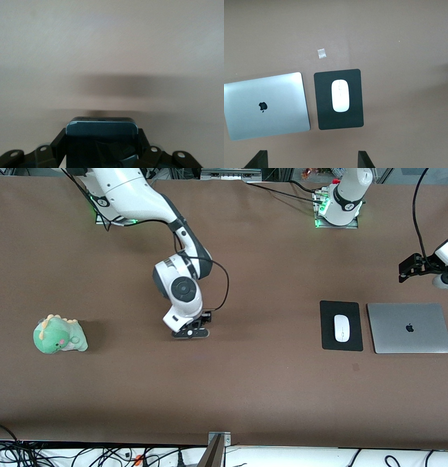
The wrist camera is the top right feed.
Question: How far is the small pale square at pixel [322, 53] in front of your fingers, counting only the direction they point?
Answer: 0.379 meters forward.

